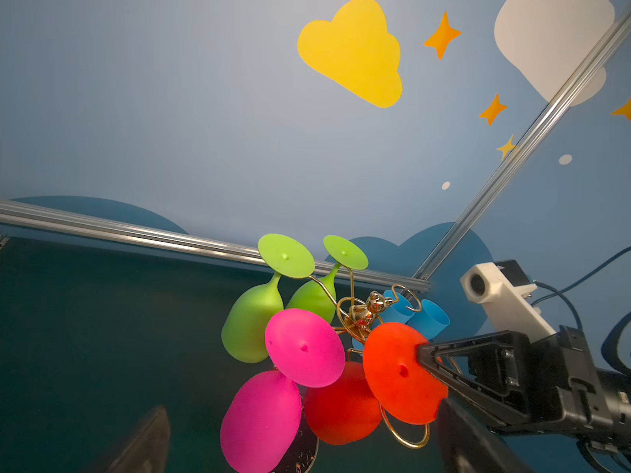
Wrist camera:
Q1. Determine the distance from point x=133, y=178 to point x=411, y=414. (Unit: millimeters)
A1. 604 millimeters

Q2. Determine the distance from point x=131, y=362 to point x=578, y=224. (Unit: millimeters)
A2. 1036 millimeters

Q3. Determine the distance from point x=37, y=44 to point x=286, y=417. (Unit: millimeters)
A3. 592 millimeters

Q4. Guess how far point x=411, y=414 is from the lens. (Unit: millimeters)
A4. 192 millimeters

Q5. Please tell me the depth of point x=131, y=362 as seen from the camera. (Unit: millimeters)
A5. 420 millimeters

